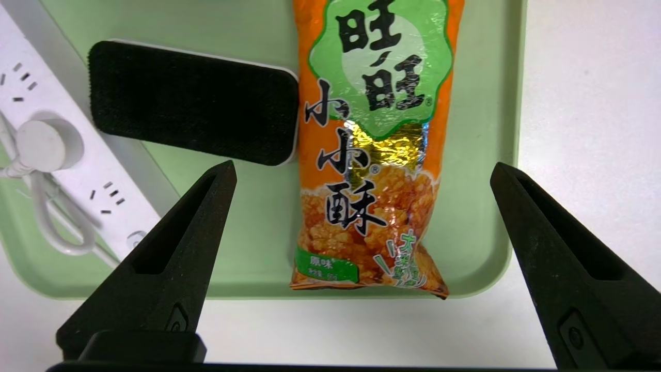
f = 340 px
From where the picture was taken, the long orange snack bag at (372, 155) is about 16.8 centimeters away.
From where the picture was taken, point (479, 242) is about 22.7 centimeters away.
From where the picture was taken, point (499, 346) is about 25.0 centimeters away.
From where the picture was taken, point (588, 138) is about 20.1 centimeters away.
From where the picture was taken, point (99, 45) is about 18.7 centimeters away.
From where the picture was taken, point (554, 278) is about 8.1 centimeters away.
